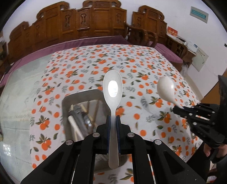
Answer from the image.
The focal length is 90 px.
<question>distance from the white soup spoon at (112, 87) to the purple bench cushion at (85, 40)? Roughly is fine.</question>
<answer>Straight-line distance, the white soup spoon at (112, 87) to the purple bench cushion at (85, 40): 101 centimeters.</answer>
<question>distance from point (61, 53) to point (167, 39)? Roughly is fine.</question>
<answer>Straight-line distance, point (61, 53) to point (167, 39): 161 centimeters.</answer>
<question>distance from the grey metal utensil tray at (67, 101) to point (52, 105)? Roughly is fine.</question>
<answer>Straight-line distance, the grey metal utensil tray at (67, 101) to point (52, 105): 9 centimeters.</answer>
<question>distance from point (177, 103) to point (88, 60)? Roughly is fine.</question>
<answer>Straight-line distance, point (177, 103) to point (88, 60): 42 centimeters.</answer>
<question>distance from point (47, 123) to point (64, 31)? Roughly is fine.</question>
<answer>Straight-line distance, point (47, 123) to point (64, 31): 119 centimeters.</answer>
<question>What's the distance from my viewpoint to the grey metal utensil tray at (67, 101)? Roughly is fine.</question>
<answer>Seen from the camera, the grey metal utensil tray at (67, 101) lies at a depth of 22 centimeters.</answer>
